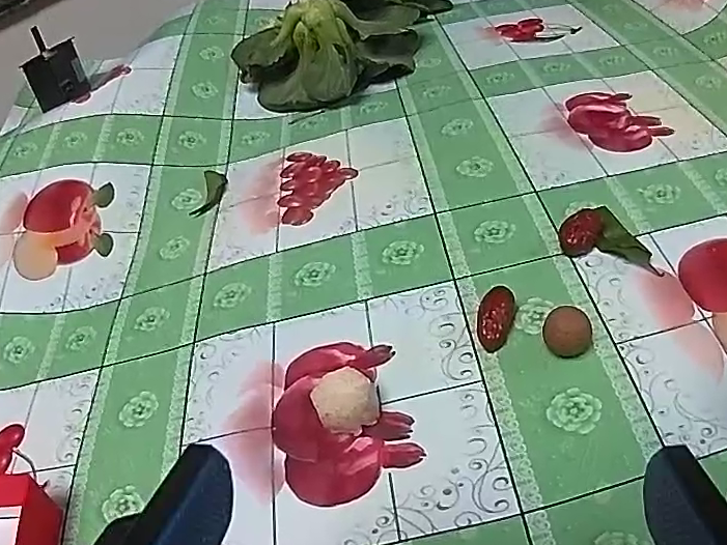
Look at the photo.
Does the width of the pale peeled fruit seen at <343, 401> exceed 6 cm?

no

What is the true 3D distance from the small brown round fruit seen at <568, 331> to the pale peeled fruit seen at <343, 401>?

Best guess: 9.8 cm.

